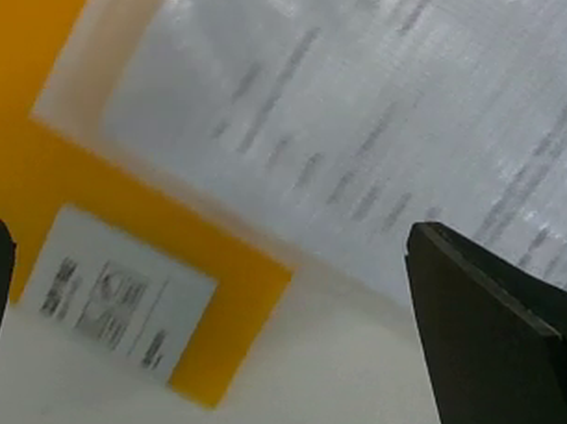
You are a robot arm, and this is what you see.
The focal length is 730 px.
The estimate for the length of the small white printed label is 70mm.
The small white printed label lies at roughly 297mm from the camera.
